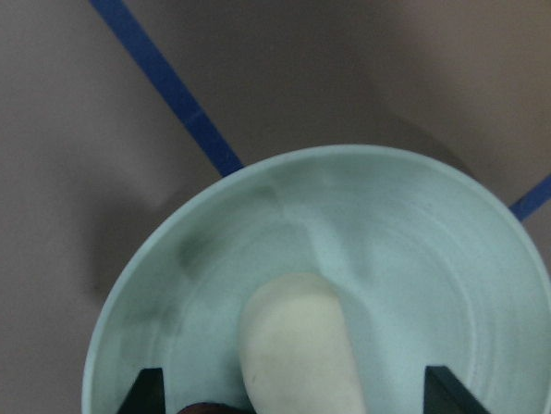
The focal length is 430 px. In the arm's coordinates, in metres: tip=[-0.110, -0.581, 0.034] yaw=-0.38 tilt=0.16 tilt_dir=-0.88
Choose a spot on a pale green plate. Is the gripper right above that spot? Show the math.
Pale green plate: at (438, 277)
Spot straight below the gripper: (290, 377)
Offset right in the image ≈ 0.075 m
Offset up in the image ≈ 0.026 m
Image right, in the arm's axes = (cos(yaw), sin(yaw)) = (cos(-0.38), sin(-0.38)) = (0.929, -0.371)
Image up, in the arm's axes = (-sin(yaw), cos(yaw)) = (0.371, 0.929)
Move = offset right × image right + offset up × image up = 0.075 × (0.929, -0.371) + 0.026 × (0.371, 0.929) = (0.079, -0.004) m
Goal = tip + move = (-0.110, -0.581) + (0.079, -0.004) = (-0.031, -0.585) m
Length of the move = √(0.079² + (-0.004)²) = 0.079 m
Lined up (within 0.02 m)? 0.079 ≥ 0.02, so no
